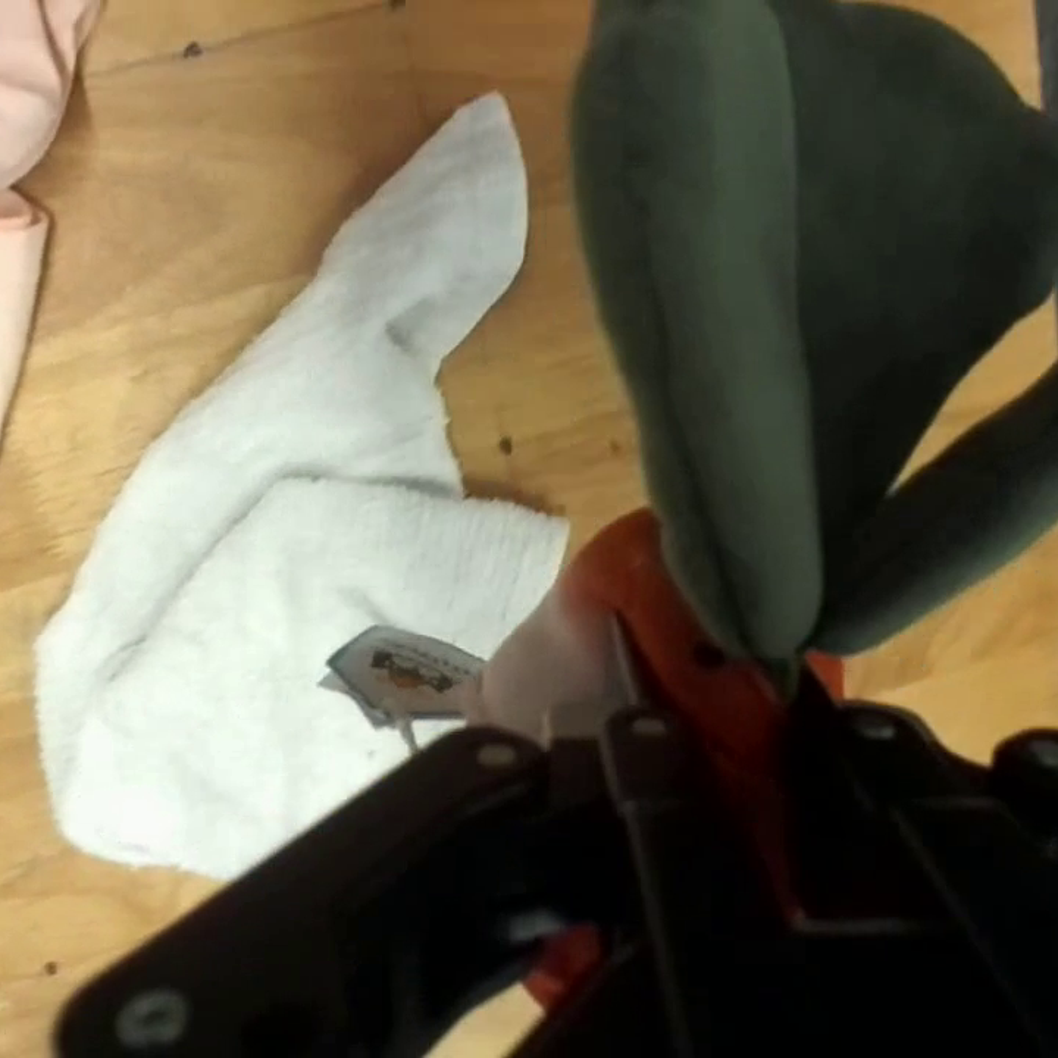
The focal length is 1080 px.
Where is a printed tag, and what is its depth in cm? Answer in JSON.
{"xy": [409, 669], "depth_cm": 38.0}
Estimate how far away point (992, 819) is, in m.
0.102
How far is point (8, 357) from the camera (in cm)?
34.9
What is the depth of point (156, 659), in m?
0.368
